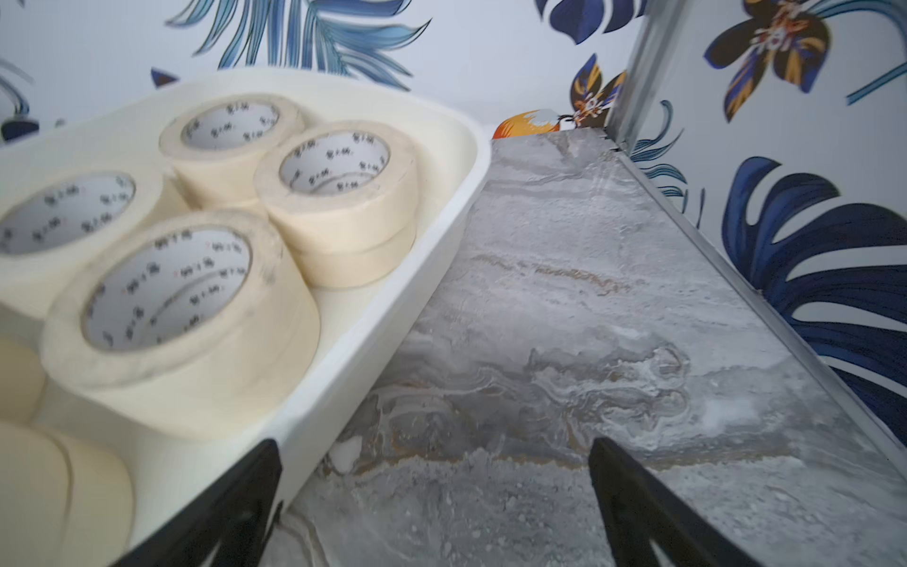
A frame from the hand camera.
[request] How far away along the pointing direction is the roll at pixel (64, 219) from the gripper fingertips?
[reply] 11.6 cm
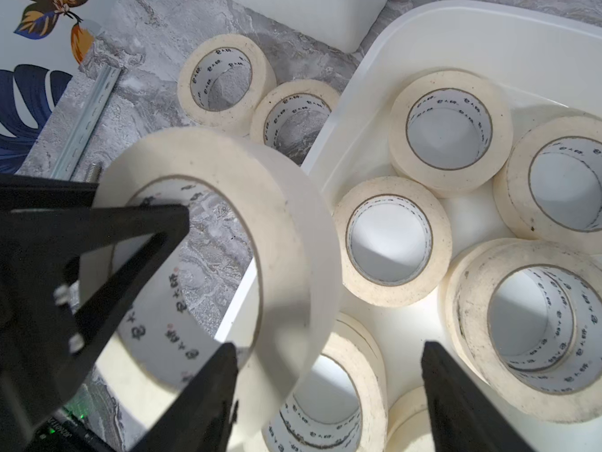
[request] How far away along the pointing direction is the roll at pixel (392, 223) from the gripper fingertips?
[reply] 21.2 cm
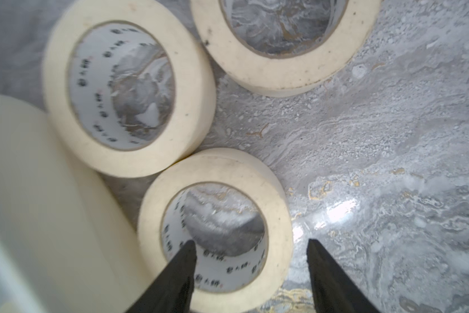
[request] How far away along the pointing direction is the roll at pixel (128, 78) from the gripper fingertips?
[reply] 10.7 cm
